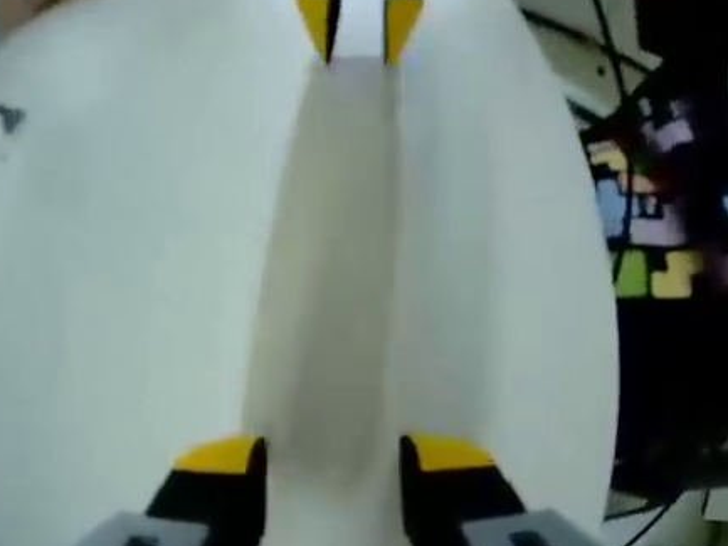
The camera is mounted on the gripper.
**Question:** The white bench at pixel (93, 306) to the case at pixel (335, 256), how far, in inches?
**Answer:** 6.0

**Question:** If I'm looking through this camera, how far away is the case at pixel (335, 256), in inches?
**Answer:** 7.3

**Question:** If I'm looking through this camera, how far away is pixel (177, 387), in inches?
**Answer:** 6.1

**Question:** What is the true 3D distance from pixel (177, 387) to pixel (631, 239), in inches?
**Answer:** 13.6

